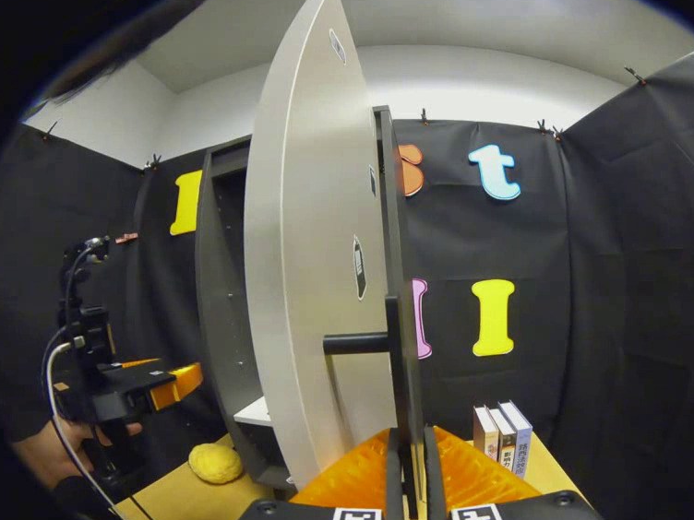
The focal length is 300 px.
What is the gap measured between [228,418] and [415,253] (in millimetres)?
726

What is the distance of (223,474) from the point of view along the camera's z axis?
492 mm

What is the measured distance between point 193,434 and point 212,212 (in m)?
1.017

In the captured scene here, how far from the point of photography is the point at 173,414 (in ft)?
2.859

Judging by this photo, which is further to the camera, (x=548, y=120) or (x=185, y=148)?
(x=185, y=148)

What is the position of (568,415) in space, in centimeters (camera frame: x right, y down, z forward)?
(75.1, 60.5, 66.9)

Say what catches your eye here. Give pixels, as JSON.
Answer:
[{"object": "wooden table", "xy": [181, 509]}, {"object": "white door", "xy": [315, 261]}]

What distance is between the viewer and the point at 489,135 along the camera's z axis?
925mm

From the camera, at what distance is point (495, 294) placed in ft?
2.746

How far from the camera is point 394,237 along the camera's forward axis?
389 mm

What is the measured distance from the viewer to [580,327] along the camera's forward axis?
71.2 centimetres

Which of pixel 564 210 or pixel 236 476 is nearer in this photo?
pixel 236 476

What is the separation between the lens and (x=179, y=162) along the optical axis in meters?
1.053

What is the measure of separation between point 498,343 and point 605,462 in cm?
62.6

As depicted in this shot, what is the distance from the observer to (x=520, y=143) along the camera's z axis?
0.899 meters

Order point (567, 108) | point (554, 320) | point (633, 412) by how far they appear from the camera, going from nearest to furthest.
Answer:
point (633, 412)
point (554, 320)
point (567, 108)

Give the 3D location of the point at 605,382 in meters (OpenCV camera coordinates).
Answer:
(0.760, 0.398, 0.549)

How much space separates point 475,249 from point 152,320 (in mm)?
1200
